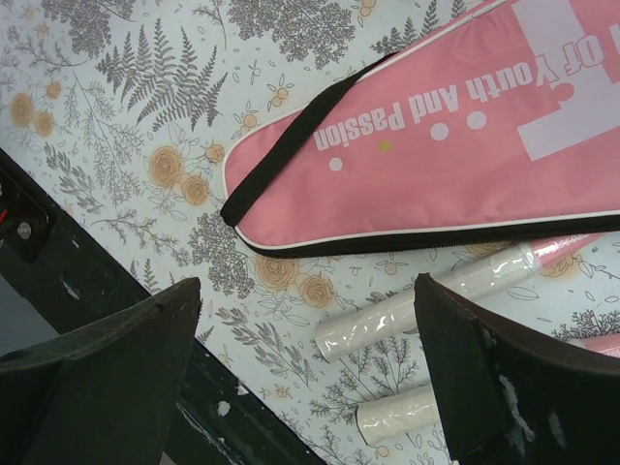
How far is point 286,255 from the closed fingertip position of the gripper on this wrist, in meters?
0.151

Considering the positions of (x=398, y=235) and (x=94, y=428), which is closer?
(x=94, y=428)

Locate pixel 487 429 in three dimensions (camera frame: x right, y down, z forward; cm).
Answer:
(4.1, 4.5, 8.7)

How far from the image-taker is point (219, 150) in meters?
0.342

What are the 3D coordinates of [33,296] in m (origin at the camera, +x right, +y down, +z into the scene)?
(-0.323, 0.070, 0.439)

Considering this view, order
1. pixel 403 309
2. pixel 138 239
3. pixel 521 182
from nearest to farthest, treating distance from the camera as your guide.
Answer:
pixel 521 182 < pixel 403 309 < pixel 138 239

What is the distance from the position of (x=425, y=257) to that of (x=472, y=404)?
197 mm

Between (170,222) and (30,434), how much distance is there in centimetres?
31.8

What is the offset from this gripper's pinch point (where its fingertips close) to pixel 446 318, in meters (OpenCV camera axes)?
(0.042, 0.005, -0.035)

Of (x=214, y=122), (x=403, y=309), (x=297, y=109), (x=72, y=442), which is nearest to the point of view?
(x=72, y=442)

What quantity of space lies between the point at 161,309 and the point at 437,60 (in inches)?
9.66

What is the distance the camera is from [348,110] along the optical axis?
0.279 meters

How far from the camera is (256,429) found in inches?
13.67

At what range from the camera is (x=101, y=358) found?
0.079 metres

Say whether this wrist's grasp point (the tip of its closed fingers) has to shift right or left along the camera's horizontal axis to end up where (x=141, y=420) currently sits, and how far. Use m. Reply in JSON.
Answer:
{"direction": "left", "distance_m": 0.042}

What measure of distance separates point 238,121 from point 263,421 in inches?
10.64

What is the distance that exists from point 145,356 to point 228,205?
217mm

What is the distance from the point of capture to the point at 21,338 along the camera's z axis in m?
0.450

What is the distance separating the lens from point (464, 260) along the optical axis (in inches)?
10.87

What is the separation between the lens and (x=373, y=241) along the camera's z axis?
27.3 cm

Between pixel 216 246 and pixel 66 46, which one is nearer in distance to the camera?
pixel 216 246

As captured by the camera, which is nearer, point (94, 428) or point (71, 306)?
point (94, 428)

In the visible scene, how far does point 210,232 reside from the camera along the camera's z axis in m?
0.349

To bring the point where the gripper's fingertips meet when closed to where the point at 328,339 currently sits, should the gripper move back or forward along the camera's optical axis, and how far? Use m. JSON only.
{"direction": "forward", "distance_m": 0.138}

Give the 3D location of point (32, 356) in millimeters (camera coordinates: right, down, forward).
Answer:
(-54, 23, 73)

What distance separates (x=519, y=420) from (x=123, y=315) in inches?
3.81

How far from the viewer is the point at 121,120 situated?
1.242ft
